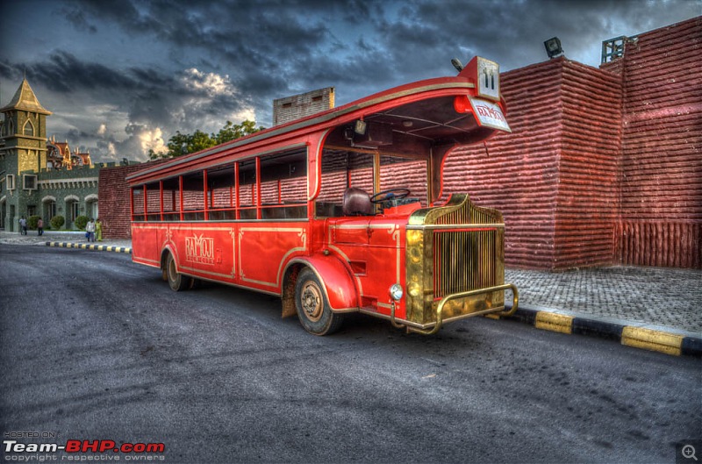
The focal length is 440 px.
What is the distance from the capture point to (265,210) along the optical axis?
583 cm

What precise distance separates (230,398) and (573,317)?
3.93 meters

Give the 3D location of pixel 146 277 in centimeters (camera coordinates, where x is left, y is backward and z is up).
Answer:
(465, -994, -104)

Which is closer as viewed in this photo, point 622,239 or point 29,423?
point 29,423

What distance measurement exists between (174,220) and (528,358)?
650 centimetres

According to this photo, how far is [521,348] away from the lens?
4477 mm

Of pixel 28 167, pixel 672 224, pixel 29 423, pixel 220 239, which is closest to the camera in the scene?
pixel 29 423

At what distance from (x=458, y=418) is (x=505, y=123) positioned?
2846 millimetres

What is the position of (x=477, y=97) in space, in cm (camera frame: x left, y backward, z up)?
(-118, -407, 125)

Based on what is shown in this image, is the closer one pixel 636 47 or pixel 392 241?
pixel 392 241

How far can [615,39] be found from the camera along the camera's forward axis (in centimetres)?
1106

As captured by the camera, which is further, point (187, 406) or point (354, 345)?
point (354, 345)

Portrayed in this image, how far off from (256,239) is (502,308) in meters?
3.24

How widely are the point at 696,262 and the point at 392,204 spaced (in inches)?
307

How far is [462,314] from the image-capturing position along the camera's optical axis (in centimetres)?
423

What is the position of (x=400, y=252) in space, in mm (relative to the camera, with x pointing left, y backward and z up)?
(-467, -4117, -190)

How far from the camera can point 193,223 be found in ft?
24.4

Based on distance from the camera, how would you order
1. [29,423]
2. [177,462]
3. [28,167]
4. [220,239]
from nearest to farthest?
[177,462]
[29,423]
[220,239]
[28,167]

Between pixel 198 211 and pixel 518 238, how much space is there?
657cm

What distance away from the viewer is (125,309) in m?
6.44

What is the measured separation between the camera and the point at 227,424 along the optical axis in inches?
111

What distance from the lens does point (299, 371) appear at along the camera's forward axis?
3.77m

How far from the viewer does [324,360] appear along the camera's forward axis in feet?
13.3
